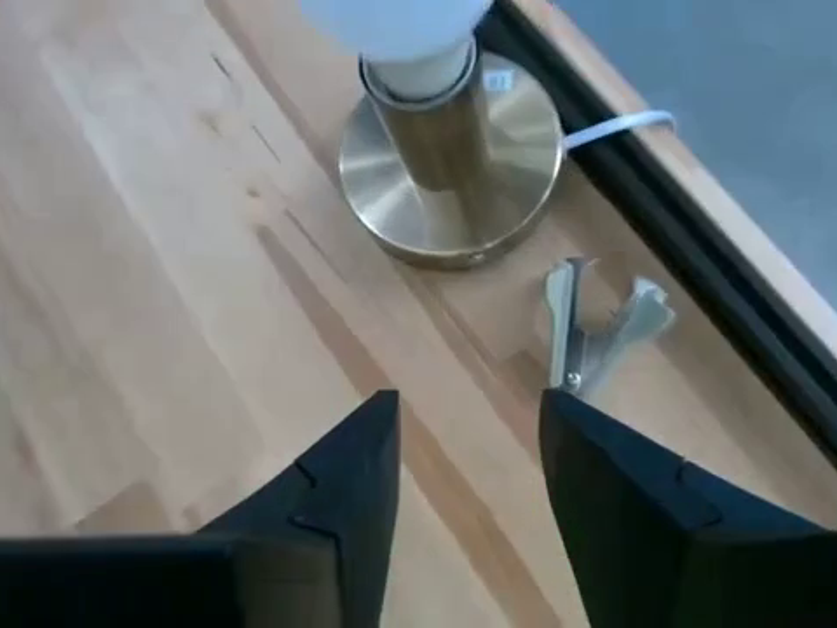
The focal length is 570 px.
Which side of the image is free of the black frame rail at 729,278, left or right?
left
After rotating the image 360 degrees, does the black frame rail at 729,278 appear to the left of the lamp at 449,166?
no
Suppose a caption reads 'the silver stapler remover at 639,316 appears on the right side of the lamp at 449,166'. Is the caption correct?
yes
